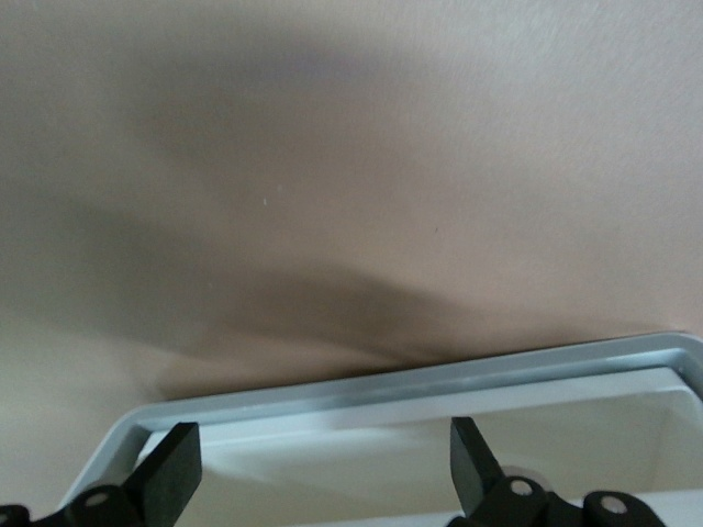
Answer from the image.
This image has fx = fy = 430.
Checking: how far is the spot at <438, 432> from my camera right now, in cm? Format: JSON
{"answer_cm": 17.8}
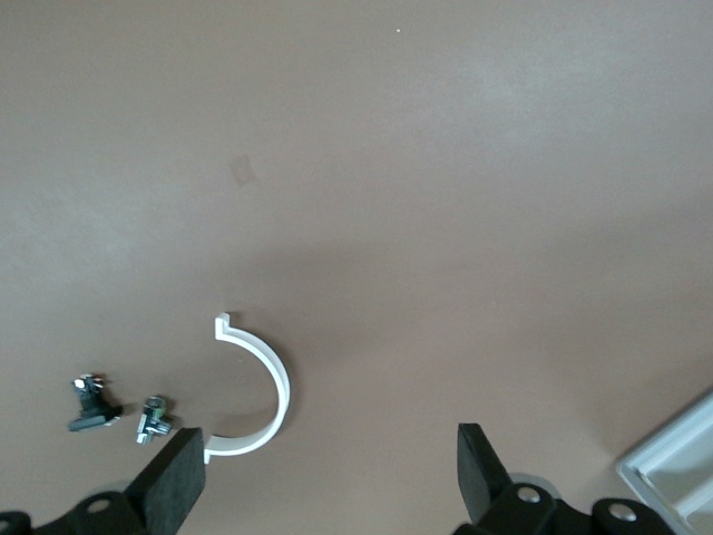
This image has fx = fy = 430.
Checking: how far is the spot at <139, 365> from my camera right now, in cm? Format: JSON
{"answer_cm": 52.6}
